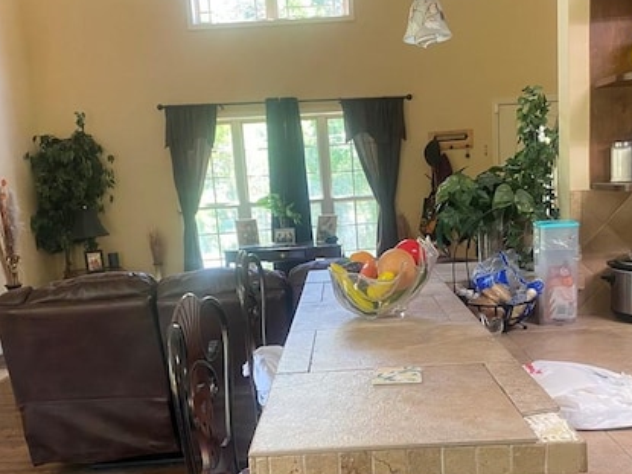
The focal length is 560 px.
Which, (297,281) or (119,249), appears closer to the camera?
(297,281)

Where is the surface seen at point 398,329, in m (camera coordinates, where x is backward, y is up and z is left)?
(-1.17, -0.20, -0.17)

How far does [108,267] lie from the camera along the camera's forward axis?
639 centimetres

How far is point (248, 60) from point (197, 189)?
5.09 ft

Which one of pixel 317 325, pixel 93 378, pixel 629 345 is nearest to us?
pixel 317 325

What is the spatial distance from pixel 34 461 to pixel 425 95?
4.98m

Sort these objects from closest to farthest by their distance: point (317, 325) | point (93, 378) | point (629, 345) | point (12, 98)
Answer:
point (317, 325) → point (629, 345) → point (93, 378) → point (12, 98)

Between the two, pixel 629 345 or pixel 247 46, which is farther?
pixel 247 46

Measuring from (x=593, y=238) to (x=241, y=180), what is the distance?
16.1ft

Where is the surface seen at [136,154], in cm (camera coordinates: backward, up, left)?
(-642, 93, 201)

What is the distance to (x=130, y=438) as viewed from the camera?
2.71m

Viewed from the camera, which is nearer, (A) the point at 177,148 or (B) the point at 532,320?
(B) the point at 532,320

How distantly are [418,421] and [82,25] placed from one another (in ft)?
22.0

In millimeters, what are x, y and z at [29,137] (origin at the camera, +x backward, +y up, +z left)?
(-6195, 1063, 3054)

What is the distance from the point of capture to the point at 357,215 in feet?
21.2

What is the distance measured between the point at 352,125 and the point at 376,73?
65cm

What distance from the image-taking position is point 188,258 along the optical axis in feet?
21.1

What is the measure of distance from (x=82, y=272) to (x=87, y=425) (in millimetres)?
3989

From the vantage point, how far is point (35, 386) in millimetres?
2694

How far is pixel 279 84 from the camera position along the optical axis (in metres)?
6.24

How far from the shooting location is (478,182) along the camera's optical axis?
1.82 m

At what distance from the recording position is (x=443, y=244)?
6.03 feet

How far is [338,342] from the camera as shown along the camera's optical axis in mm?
1121
